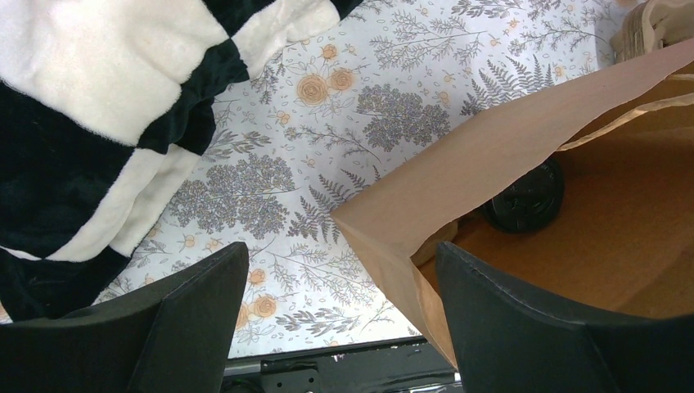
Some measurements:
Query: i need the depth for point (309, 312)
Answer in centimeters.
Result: 45.5 cm
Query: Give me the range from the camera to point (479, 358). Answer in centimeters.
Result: 10.1 cm
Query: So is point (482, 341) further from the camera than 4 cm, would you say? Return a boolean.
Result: True
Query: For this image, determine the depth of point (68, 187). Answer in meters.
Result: 0.306 m
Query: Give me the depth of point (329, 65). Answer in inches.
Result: 18.1 in
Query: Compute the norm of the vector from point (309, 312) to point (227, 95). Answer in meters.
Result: 0.295 m
